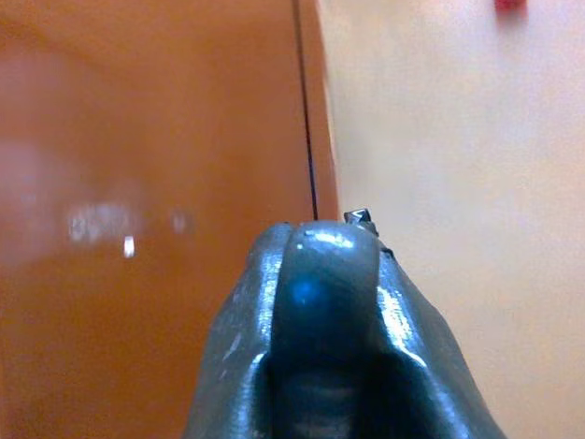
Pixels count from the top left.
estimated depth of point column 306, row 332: 5.7 cm
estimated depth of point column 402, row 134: 57.0 cm
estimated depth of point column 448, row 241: 54.0 cm
